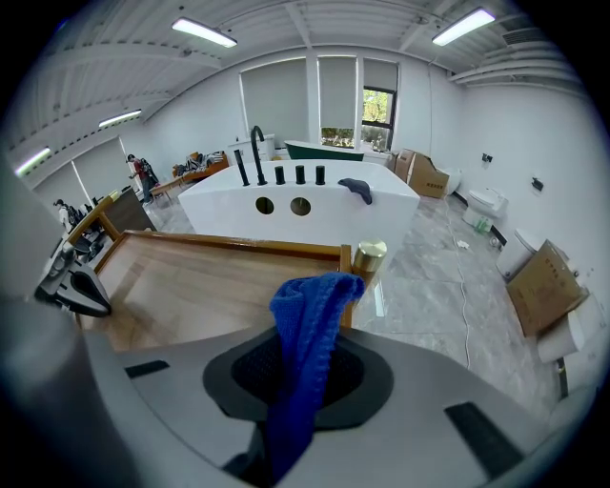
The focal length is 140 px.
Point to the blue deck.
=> I can't spot any blue deck.
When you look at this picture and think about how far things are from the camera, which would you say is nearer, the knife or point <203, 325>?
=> This image doesn't seem to have a knife in it.
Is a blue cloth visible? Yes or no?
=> yes
